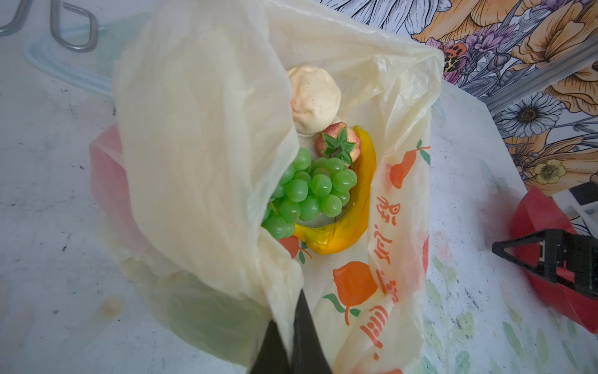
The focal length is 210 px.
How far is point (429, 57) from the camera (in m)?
0.206
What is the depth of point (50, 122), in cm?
16.0
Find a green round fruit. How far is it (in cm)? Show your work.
Pixel: (331, 205)
Edge pixels: (331, 194), (331, 217)
Apparent span = 217 - 194 = 23 px
True span ≈ 1.9 cm
Depth = focal length × true span / apparent span = 210 × 1.9 / 23 = 17.3 cm
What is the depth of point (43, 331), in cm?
12.3
